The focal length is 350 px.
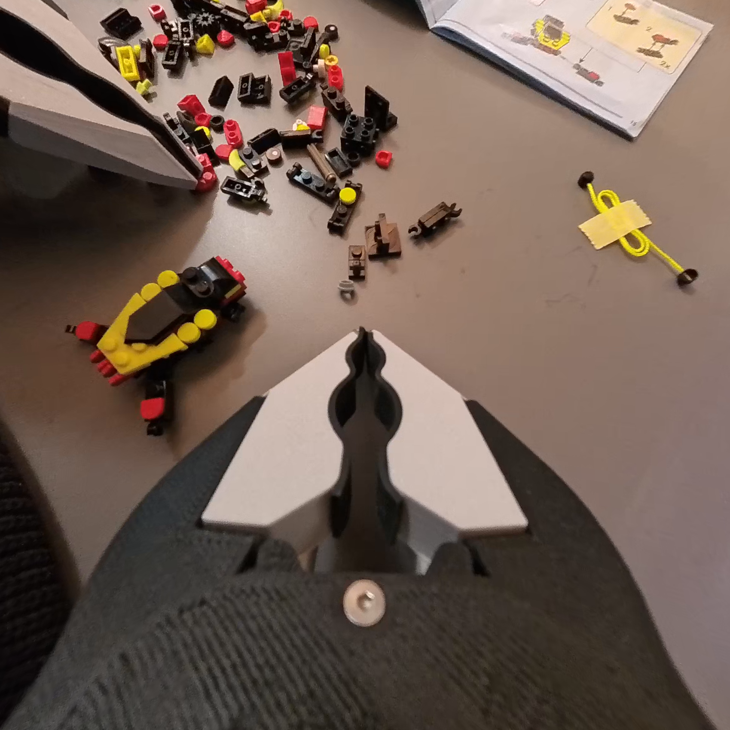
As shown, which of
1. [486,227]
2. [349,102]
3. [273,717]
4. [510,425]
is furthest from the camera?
[349,102]

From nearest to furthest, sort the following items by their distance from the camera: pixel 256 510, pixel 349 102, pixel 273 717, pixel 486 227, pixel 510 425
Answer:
pixel 273 717 → pixel 256 510 → pixel 510 425 → pixel 486 227 → pixel 349 102

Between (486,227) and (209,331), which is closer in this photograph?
(209,331)

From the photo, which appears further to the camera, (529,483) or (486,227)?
(486,227)

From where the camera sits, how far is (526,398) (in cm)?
15.0

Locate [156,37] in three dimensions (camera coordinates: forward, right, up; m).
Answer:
(0.198, -0.118, 0.187)

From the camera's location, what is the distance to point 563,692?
4.2cm

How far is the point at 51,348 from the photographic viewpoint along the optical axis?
0.154 m

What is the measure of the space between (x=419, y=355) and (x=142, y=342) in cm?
11.1

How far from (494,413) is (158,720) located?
0.446 feet

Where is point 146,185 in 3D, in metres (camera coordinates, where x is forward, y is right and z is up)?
(0.176, -0.110, 0.091)

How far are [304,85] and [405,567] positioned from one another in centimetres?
23.9

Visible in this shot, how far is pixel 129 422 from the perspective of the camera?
14.6 cm

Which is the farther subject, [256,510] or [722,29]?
[722,29]

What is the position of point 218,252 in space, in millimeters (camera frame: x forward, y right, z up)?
(167, -70, 54)

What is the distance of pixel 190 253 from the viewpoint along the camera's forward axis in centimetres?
16.7

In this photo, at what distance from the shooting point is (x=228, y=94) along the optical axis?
190mm

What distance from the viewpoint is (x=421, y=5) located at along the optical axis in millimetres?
199

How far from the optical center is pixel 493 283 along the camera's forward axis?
0.164 metres

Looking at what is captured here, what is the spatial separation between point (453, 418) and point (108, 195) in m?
0.200

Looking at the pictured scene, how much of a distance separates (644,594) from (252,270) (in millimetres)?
210

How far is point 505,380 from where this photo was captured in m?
0.152

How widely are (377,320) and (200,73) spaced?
0.179 meters
